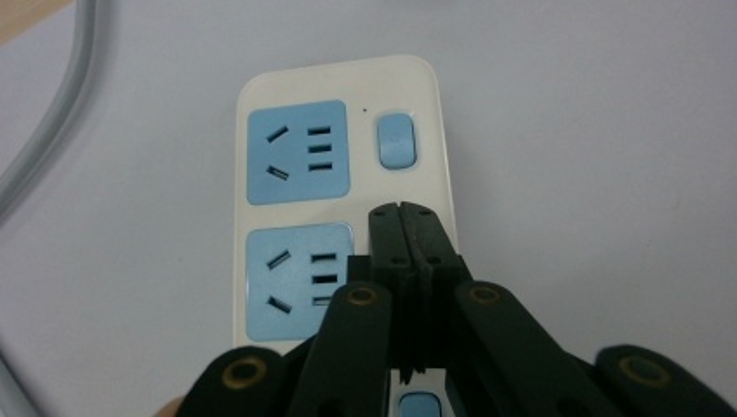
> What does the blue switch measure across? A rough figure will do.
1 centimetre or so.
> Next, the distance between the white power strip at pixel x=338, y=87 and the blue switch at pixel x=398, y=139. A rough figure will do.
Approximately 3 centimetres.
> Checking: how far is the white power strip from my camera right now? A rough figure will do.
Its depth is about 13 centimetres.
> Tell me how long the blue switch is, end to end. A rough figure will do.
About 2 centimetres, I think.
